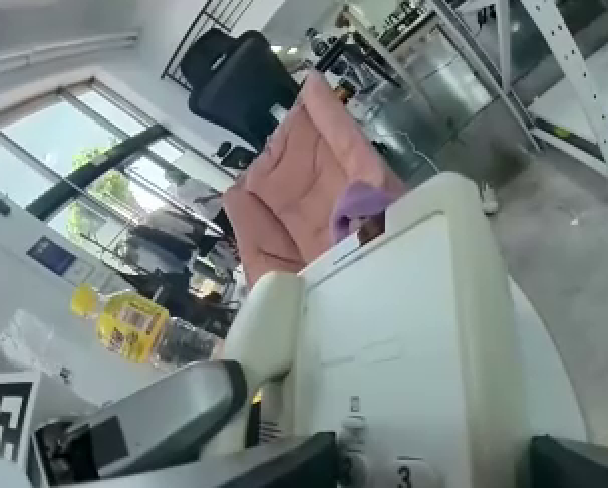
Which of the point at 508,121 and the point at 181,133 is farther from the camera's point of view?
the point at 181,133

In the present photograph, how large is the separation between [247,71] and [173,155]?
4.719 m

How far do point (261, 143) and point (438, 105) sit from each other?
0.991 m

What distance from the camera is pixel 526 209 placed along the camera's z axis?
90.9 cm

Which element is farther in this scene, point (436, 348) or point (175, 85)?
point (175, 85)

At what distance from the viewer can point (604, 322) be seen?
46.9cm

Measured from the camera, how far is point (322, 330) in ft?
0.384

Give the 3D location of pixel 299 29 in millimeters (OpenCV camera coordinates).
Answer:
(-353, -4099, 5563)

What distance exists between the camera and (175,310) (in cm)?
322.2

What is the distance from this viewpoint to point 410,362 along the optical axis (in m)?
0.082

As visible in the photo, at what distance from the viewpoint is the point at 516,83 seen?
0.936 meters

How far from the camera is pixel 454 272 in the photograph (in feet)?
0.260

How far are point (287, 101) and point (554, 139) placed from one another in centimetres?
131.7

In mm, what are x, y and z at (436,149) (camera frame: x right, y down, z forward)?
(537, -423, 1201)

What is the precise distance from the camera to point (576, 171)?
2.553 ft

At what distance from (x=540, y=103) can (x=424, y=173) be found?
0.570 meters

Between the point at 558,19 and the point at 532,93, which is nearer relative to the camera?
the point at 558,19
